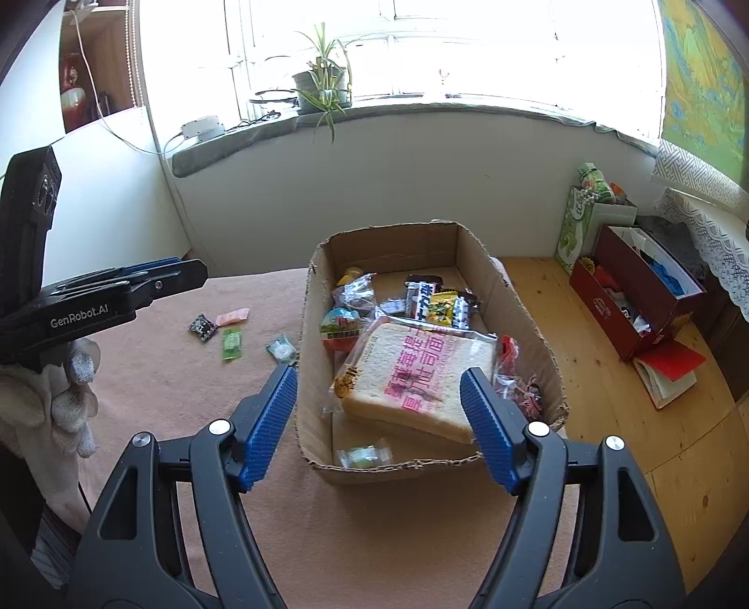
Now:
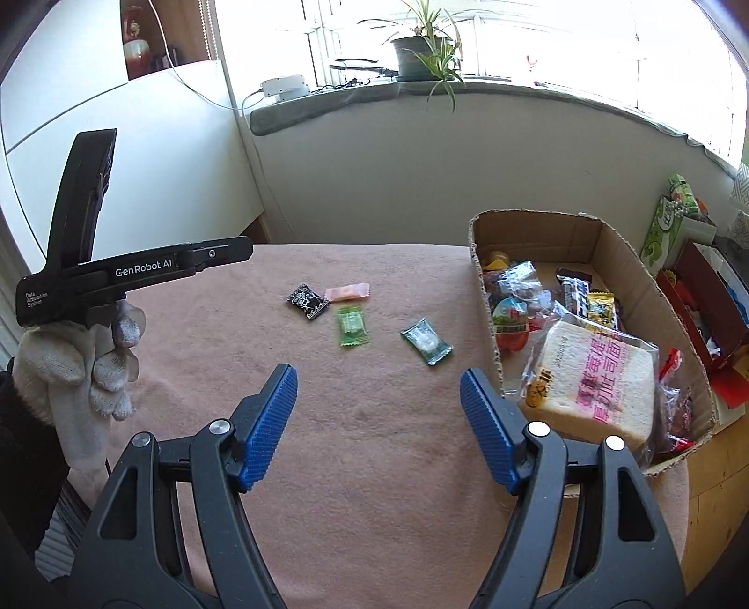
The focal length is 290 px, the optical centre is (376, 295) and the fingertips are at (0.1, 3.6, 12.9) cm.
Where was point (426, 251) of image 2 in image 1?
[297, 275]
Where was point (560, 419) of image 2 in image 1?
[372, 409]
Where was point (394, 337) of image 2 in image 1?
[260, 350]
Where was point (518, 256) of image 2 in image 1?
[377, 268]
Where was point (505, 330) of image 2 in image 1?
[336, 336]
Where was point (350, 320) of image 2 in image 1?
[230, 339]
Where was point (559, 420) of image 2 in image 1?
[372, 410]
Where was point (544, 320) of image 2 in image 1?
[372, 324]
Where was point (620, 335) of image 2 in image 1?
[447, 330]
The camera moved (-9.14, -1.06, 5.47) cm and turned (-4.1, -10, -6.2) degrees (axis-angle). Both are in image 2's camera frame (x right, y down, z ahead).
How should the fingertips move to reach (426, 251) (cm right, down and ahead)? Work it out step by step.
In image 1: (297, 275)
Lens distortion: small
Without the rotation = (297, 275) rotated by (4.1, 10, 6.2) degrees = (353, 249)
Shift in x = 353 - 426 = -73 px
Pixels from centre = 353 - 376 = -23 px
Depth = (focal length * move right - pixels from centre * move ahead) / shift = (290 * (-9.14) - (-23) * 5.47) / (-73) = (-2650.6 - (-125.81)) / (-73) = -2524.79 / (-73) = 34.6 cm
Right of the camera ~ 6.1 cm
Down from the camera ~ -5.3 cm
Offset = (right, down, depth) - fingertips = (6.1, -5.3, 34.6) - (0.1, 3.6, 12.9) = (6.0, -8.9, 21.7) cm
Is that point where the fingertips would close? no
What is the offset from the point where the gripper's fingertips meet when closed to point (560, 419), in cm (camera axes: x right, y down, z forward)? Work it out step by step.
In image 1: (372, 409)
Lens distortion: too large to triangulate
Depth by eye ~ 13.9 cm
Right of the camera ~ 11.3 cm
Down from the camera ~ 7.6 cm
Offset = (right, down, depth) - fingertips = (11.3, 7.6, 13.9) - (0.1, 3.6, 12.9) = (11.2, 4.0, 1.0) cm
Is that point where the fingertips would close? no
